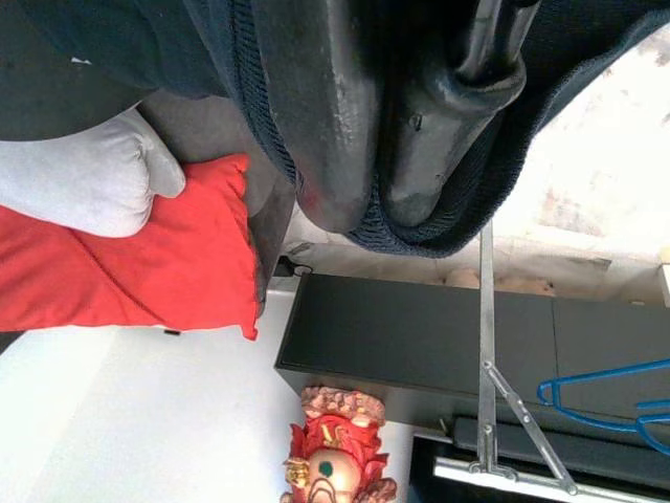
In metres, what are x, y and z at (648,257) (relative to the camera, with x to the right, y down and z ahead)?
(0.910, -0.006, 1.200)

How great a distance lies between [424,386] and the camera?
41.45 inches

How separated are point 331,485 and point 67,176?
97.5cm

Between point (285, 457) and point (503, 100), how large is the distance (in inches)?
55.90

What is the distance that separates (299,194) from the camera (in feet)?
0.28

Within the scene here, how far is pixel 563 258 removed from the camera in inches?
50.38

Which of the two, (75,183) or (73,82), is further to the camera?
(75,183)

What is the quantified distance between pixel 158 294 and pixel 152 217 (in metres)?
0.15

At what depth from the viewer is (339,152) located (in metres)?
0.06

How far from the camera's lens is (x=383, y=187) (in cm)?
7.5

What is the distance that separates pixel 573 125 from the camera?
0.91 meters

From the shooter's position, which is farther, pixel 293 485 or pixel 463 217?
pixel 293 485

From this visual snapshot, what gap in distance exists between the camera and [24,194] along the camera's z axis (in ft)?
1.79

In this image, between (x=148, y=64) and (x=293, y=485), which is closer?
(x=148, y=64)

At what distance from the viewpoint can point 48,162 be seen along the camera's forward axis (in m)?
0.52

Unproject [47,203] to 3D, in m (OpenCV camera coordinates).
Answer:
(-0.391, -0.075, 0.558)

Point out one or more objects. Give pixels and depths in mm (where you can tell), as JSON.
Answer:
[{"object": "blue hanger", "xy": [602, 388]}, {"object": "metal rack", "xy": [492, 419], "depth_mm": 573}]

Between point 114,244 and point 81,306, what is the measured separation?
0.514ft
